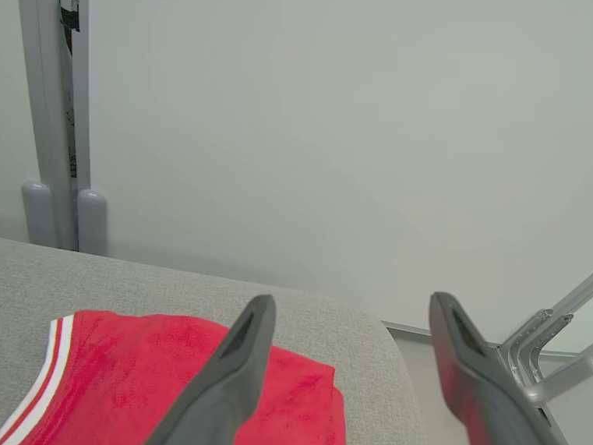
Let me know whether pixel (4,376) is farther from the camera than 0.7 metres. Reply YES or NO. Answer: NO
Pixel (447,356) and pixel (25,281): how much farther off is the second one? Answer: 0.262 metres
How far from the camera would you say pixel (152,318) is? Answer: 0.296 metres
